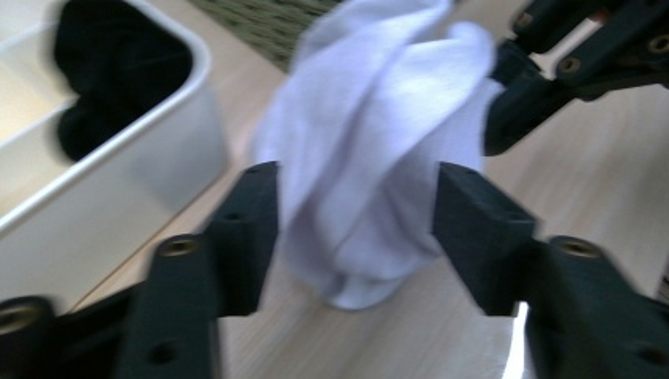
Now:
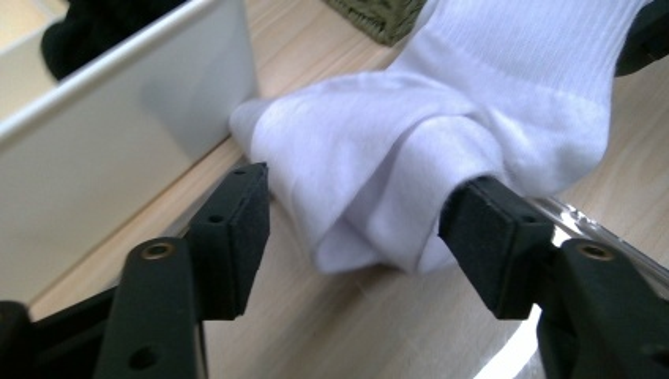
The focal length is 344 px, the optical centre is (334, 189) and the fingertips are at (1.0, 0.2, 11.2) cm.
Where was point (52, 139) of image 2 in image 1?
[63, 209]
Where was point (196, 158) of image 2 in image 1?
[176, 211]
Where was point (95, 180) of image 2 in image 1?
[94, 236]
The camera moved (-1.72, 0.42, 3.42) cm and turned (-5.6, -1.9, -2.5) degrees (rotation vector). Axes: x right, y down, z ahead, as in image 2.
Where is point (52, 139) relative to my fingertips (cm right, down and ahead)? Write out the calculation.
In image 1: (63, 209)
Lens distortion: small
With the camera's turn undone = (63, 209) rotated by (5.6, 1.9, 2.5) degrees = (81, 164)
Parallax in x = 81 - 52 = 29 px
Pixels from centre = 81 - 334 = -253 px
Depth = (focal length · move right - pixels from centre · move ahead) / parallax = (344 · (-1.72) - (-253) · 3.42) / 29 = (-591.68 - (-865.26)) / 29 = 273.58 / 29 = 9.4 cm
Right of the camera = (x - centre x) · depth / focal length = (52 - 334) · 9.4 / 344 = -7.7 cm
Down from the camera = (y - centre y) · depth / focal length = (139 - 189) · 9.4 / 344 = -1.4 cm
From the fingertips = (right, down, depth) - fingertips = (-7.7, -1.4, 9.4) - (1.0, 0.2, 11.2) = (-8.7, -1.6, -1.8) cm
Between the fingers? no
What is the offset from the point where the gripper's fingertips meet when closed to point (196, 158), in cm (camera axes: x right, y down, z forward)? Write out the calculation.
In image 1: (176, 211)
Lens distortion: small
With the camera's turn undone = (176, 211) rotated by (5.6, 1.9, 2.5) degrees = (190, 171)
Parallax in y = 171 - 158 = 13 px
Pixels from centre = 171 - 189 = -18 px
Depth = (focal length · move down - pixels from centre · move ahead) / parallax = (344 · 0.42 - (-18) · 3.42) / 13 = (144.48 - (-61.56)) / 13 = 206.04 / 13 = 15.8 cm
Right of the camera = (x - centre x) · depth / focal length = (196 - 334) · 15.8 / 344 = -6.3 cm
Down from the camera = (y - centre y) · depth / focal length = (158 - 189) · 15.8 / 344 = -1.4 cm
From the fingertips = (right, down, depth) - fingertips = (-6.3, -1.4, 15.8) - (1.0, 0.2, 11.2) = (-7.3, -1.6, 4.6) cm
Between the fingers? no
